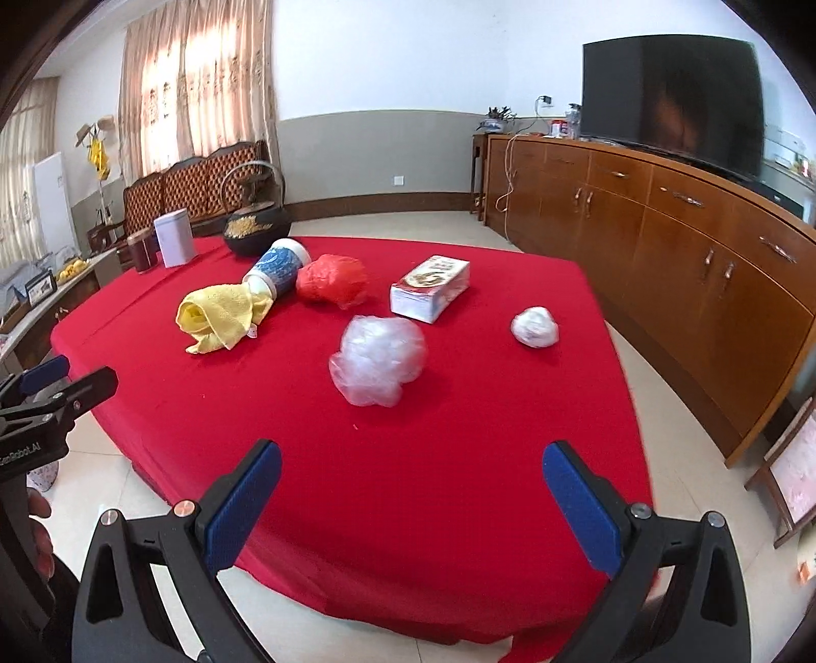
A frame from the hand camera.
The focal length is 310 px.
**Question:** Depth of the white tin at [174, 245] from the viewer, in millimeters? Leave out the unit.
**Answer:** 538

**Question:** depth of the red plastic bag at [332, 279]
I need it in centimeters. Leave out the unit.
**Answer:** 32.7

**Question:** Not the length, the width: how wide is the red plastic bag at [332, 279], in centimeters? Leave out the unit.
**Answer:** 5.5

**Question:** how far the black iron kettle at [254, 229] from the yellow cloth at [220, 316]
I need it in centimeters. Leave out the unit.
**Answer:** 30.8

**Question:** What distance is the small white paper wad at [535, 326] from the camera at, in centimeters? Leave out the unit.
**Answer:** 28.4

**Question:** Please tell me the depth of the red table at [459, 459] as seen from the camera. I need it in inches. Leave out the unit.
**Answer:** 8.0

